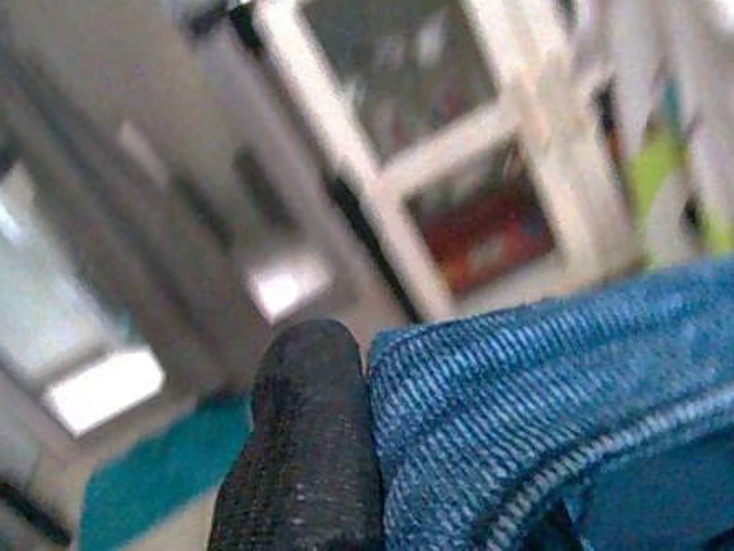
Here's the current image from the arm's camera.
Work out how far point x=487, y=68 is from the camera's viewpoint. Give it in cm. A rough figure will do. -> Depth: 108 cm.
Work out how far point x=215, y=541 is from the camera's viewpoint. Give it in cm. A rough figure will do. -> Depth: 7 cm.
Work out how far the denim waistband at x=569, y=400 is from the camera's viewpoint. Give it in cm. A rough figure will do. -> Depth: 6 cm.
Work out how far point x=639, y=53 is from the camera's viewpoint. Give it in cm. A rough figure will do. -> Depth: 61 cm.
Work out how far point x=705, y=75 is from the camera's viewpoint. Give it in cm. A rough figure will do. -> Depth: 58 cm.
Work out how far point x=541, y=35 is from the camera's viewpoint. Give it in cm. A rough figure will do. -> Depth: 106 cm.
